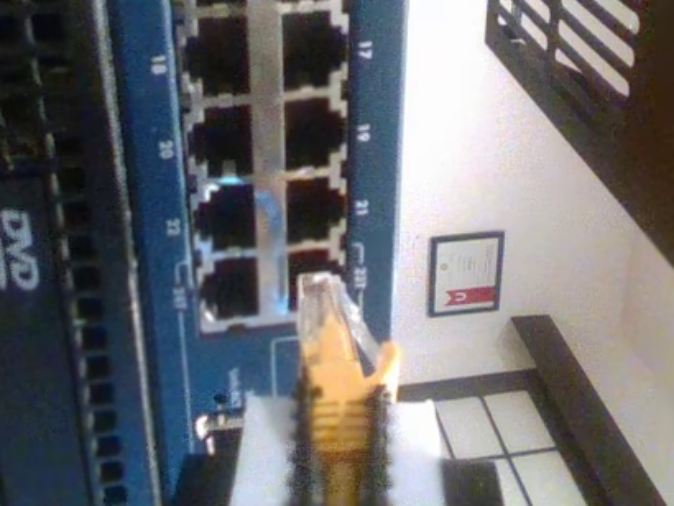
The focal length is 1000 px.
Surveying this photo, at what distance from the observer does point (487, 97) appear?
3.031 meters

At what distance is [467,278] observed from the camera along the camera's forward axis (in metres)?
3.542

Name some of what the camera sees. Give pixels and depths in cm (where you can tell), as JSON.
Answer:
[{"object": "cable", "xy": [334, 390]}, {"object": "clear plug", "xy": [314, 299]}, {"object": "blue switch", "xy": [382, 56], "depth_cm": 15.2}]

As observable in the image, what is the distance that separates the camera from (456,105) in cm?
303.1

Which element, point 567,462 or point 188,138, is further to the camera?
point 567,462

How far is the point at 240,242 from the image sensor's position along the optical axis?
0.166 metres

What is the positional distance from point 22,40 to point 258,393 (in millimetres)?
80

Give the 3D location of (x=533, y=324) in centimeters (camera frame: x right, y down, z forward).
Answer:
(73.9, 26.8, 377.8)

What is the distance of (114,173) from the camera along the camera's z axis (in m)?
0.142

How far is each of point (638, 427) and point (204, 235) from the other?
11.115 ft

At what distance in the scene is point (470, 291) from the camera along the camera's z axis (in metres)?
3.583

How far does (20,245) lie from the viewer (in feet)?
0.477

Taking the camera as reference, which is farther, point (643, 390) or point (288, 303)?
point (643, 390)

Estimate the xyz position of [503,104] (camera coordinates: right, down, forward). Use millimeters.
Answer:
(513, -457, 3053)

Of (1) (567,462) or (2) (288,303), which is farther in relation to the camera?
(1) (567,462)

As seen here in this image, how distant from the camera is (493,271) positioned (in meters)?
3.540

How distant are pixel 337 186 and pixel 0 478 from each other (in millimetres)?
73

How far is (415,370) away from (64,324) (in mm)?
3633
